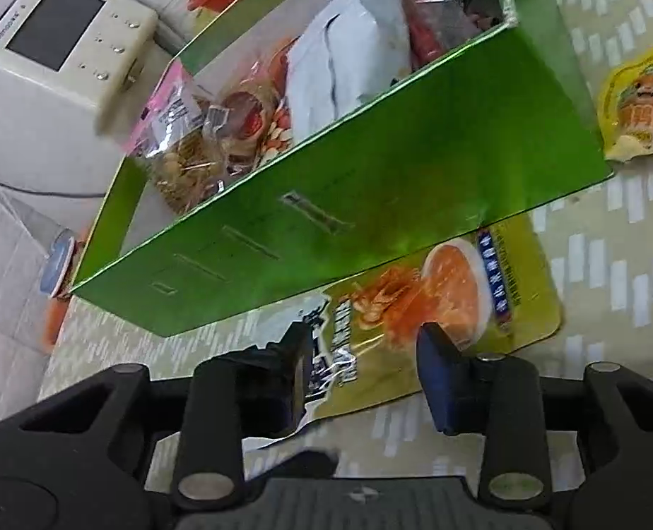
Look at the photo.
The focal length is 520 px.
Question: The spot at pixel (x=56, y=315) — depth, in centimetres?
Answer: 84.5

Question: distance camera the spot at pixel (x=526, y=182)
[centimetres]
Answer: 15.7

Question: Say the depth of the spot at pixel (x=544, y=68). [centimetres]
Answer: 11.9

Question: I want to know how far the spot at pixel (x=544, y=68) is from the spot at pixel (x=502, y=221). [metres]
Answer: 0.067

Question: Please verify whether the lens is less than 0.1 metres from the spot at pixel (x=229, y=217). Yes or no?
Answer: No.

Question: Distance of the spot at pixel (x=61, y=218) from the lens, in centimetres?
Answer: 98.0

